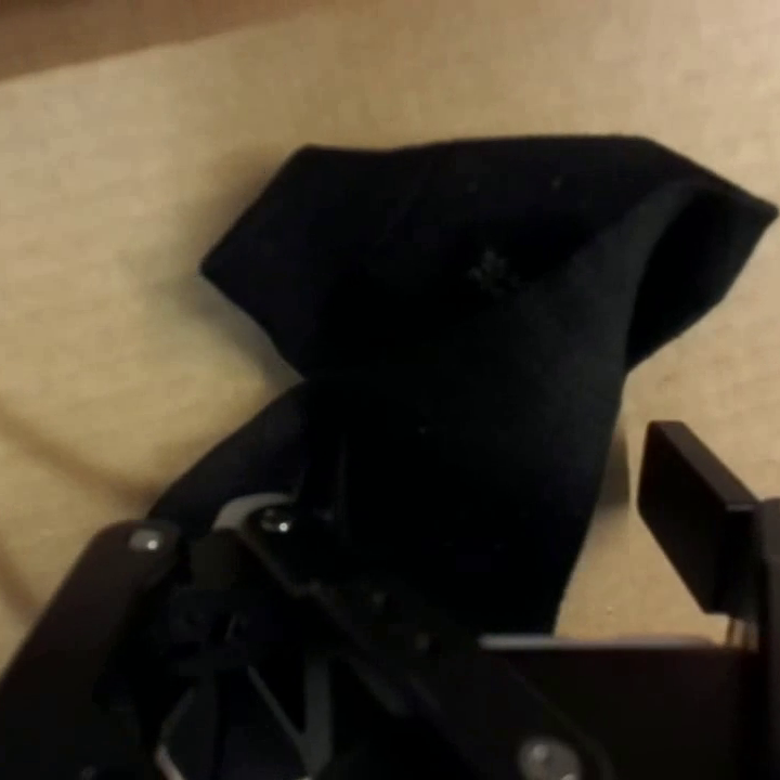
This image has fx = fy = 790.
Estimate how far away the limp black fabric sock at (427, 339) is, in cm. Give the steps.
Physical size ≈ 7.6 cm
Opposite edges: (203, 263), (618, 404)
Apparent size = √((618 - 203)² + (404 - 263)²) = 438 px
Distance from the camera = focal length · physical size / apparent size = 790 · 7.6 / 438 = 13.7 cm
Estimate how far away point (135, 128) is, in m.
0.145
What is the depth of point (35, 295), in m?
0.150
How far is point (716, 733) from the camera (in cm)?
8.3
